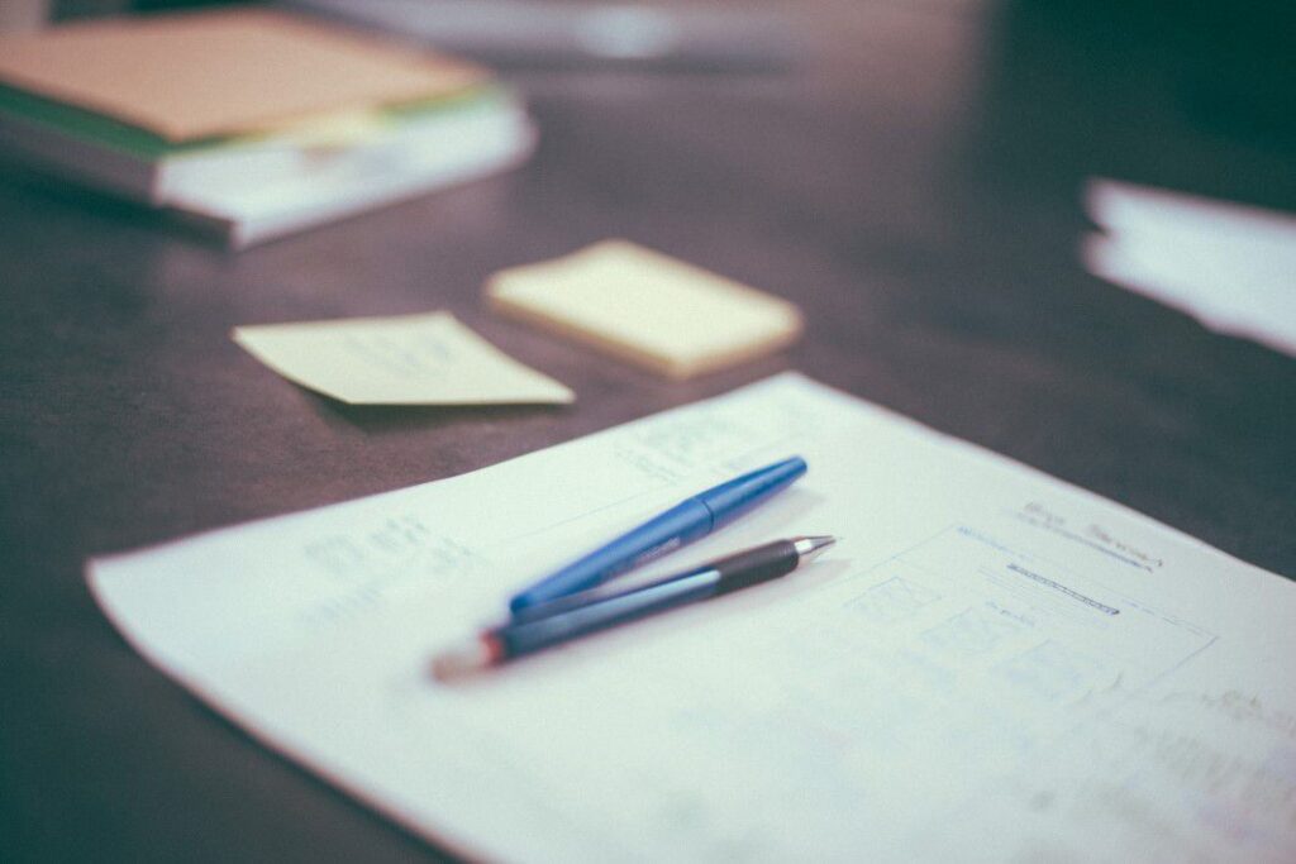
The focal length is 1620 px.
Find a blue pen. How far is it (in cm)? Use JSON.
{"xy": [623, 606], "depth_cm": 43.6}
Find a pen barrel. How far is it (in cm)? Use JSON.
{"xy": [605, 612], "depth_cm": 43.2}
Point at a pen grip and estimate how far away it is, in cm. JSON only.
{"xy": [756, 564], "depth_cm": 46.5}
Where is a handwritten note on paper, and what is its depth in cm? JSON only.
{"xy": [398, 362], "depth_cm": 57.7}
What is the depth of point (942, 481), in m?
0.550
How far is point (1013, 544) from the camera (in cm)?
51.5
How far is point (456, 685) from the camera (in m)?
0.411
